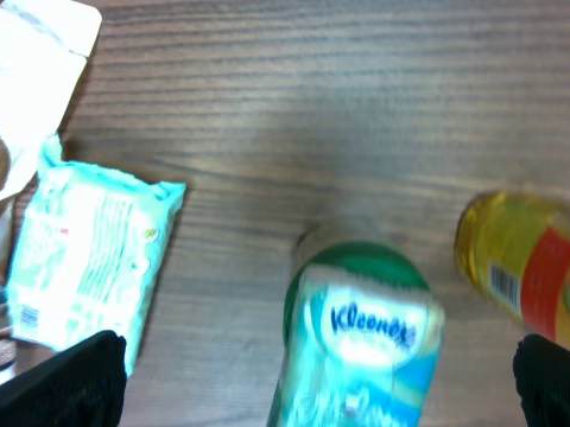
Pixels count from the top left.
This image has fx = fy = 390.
**Which way should the gripper drift, right or left, to bump into the tan Pantree snack bag at [24, 39]?**
left

**Which side should I shove the tan Pantree snack bag at [24, 39] from, right or left, so it slides out of the frame across the more distant side edge?**
left

